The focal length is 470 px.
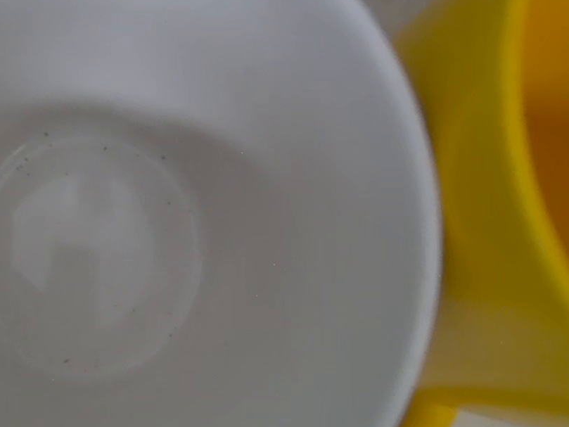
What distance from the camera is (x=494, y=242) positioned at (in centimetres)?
7.0

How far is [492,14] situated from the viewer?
7.1 cm

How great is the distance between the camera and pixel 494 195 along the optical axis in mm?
68

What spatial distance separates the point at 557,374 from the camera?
0.073 m

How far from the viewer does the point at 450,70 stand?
7.6 centimetres
